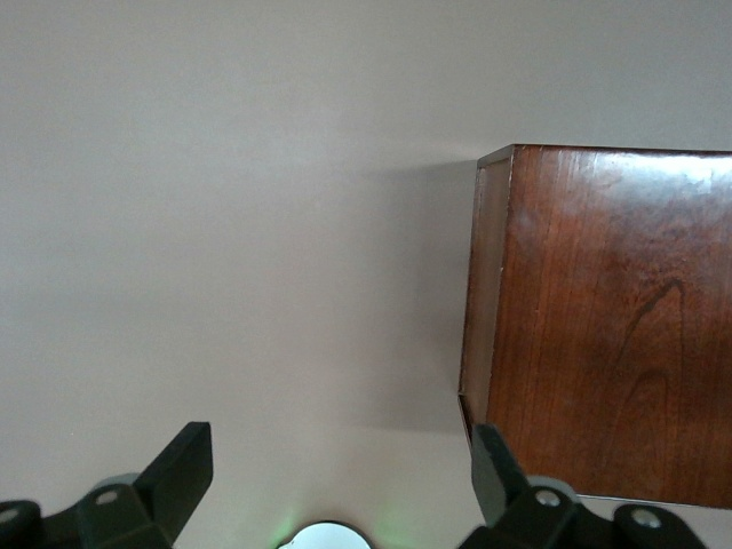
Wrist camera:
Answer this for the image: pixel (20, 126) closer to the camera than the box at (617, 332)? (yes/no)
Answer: no
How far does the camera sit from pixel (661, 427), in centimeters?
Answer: About 42.7 centimeters.
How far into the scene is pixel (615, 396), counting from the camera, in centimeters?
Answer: It's roughly 42.4 centimeters from the lens.
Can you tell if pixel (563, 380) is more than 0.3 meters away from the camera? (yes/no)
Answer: yes
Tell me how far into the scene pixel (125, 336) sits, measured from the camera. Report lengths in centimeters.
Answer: About 69.3 centimeters from the camera.
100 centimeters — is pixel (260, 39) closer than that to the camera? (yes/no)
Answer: yes
